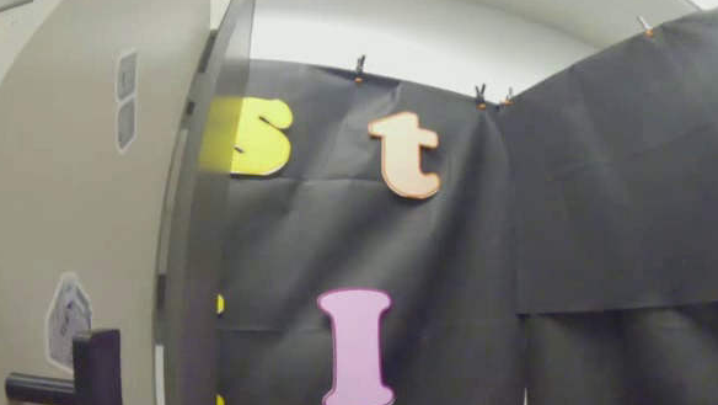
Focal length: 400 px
From the lens, point 348,25 is about 46.0 in away.
The direct distance between point 348,25 and point 385,122 works out to 18.2 in.
Of point 199,37 and point 264,344, the one sitting further away is point 264,344.
The picture puts point 489,68 at a depth of 48.1 in.
